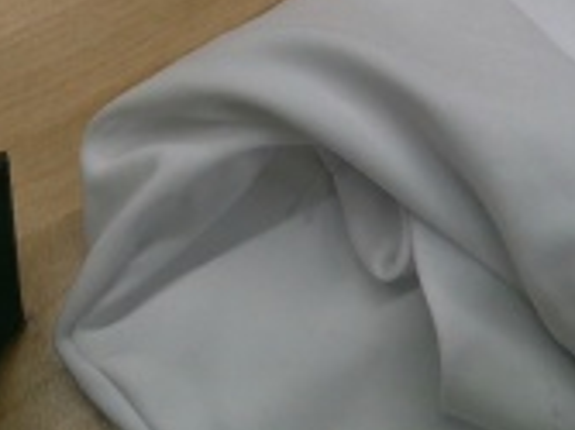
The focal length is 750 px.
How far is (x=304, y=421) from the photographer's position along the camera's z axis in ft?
0.283

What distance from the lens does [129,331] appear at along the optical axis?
0.089 metres

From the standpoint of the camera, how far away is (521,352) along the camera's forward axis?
3.45 inches

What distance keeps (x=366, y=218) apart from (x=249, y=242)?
1.5 cm

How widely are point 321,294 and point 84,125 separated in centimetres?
4.7

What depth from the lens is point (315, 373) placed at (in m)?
0.089

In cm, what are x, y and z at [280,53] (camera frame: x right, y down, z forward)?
(-0.1, -2.0, 9.2)

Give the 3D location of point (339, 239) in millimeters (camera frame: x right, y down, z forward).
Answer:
(6, 3, 97)

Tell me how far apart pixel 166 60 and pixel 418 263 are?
0.056 meters

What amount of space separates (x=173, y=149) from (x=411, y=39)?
0.033 m

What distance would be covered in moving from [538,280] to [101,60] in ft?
0.245

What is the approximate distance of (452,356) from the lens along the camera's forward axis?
0.283 ft

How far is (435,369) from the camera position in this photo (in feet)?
0.296

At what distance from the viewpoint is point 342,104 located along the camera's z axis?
0.298ft

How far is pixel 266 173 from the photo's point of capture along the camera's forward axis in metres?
0.098

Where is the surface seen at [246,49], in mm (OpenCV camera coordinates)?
(-5, -21, 93)

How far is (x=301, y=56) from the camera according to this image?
0.303 ft
